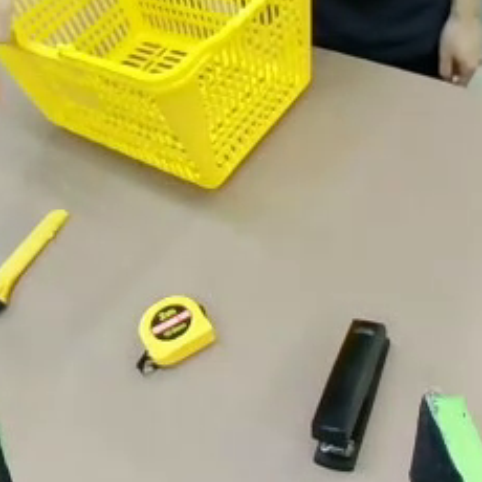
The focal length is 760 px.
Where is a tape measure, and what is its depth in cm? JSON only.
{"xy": [172, 327], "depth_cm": 66.8}
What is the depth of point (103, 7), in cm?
96.2
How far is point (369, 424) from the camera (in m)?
0.57
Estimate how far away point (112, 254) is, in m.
0.77
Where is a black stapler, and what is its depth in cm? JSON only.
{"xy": [340, 420], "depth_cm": 54.2}
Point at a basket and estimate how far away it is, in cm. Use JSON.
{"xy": [154, 22], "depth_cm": 98.4}
